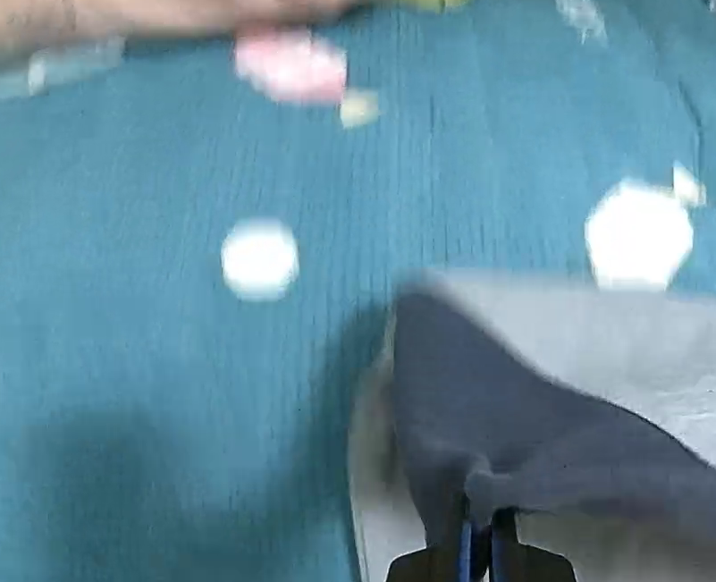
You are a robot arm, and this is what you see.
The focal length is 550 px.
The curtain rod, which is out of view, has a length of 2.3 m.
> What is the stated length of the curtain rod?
2.3 m
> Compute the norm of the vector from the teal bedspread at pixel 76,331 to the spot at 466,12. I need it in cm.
around 37.9 cm
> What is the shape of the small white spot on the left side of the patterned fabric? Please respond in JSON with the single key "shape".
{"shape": "round"}
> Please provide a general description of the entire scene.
A gripper at the bottom of the view is holding a piece of grey cloth that has darker and lighter areas. Beneath it lies a teal fabric surface decorated with white and pink patches. Part of a person's arm is visible at the upper left.
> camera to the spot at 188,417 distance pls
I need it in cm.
around 25.4 cm
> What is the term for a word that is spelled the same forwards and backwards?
Such a word is called a palindrome.
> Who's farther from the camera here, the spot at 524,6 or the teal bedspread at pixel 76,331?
the spot at 524,6
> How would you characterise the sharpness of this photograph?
Somewhat blurry
